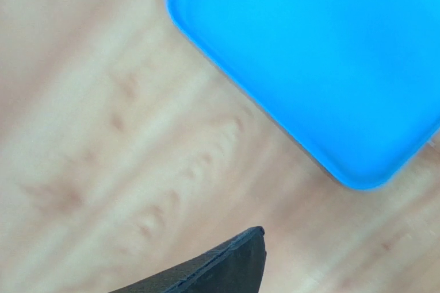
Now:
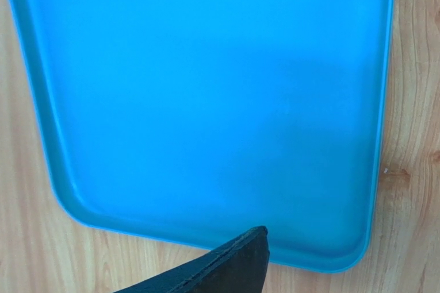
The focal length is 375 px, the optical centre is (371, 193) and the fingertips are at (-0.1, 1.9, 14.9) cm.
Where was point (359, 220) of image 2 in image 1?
[392, 160]
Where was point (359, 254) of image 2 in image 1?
[375, 186]
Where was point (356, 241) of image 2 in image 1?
[379, 175]
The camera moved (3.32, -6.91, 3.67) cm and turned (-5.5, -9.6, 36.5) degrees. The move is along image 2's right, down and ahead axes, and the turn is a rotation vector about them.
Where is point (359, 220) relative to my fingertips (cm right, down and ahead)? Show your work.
Same point in image 1: (392, 160)
Lens distortion: small
Without the rotation = (392, 160) rotated by (5.5, 9.6, -36.5) degrees = (417, 99)
Parallax in y = 99 - 220 = -121 px
Pixels from centre = 99 - 193 = -94 px
Depth = (focal length * move down - pixels from centre * move ahead) / parallax = (375 * (-6.91) - (-94) * 3.67) / (-121) = (-2591.25 - (-344.98)) / (-121) = -2246.27 / (-121) = 18.6 cm
Right of the camera = (x - centre x) * depth / focal length = (359 - 371) * 18.6 / 375 = -0.6 cm
Down from the camera = (y - centre y) * depth / focal length = (220 - 193) * 18.6 / 375 = 1.3 cm
From the fingertips = (right, down, depth) - fingertips = (-0.6, 1.3, 18.6) - (-0.1, 1.9, 14.9) = (-0.5, -0.6, 3.7) cm
Between the fingers? no
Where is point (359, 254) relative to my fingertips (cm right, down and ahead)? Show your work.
Same point in image 1: (375, 186)
Lens distortion: small
Without the rotation = (375, 186) rotated by (5.5, 9.6, -36.5) degrees = (418, 131)
Parallax in y = 131 - 254 = -123 px
Pixels from centre = 131 - 193 = -62 px
Depth = (focal length * move down - pixels from centre * move ahead) / parallax = (375 * (-6.91) - (-62) * 3.67) / (-123) = (-2591.25 - (-227.54)) / (-123) = -2363.71 / (-123) = 19.2 cm
Right of the camera = (x - centre x) * depth / focal length = (359 - 371) * 19.2 / 375 = -0.6 cm
Down from the camera = (y - centre y) * depth / focal length = (254 - 193) * 19.2 / 375 = 3.1 cm
From the fingertips = (right, down, depth) - fingertips = (-0.6, 3.1, 19.2) - (-0.1, 1.9, 14.9) = (-0.5, 1.2, 4.3) cm
Between the fingers? no
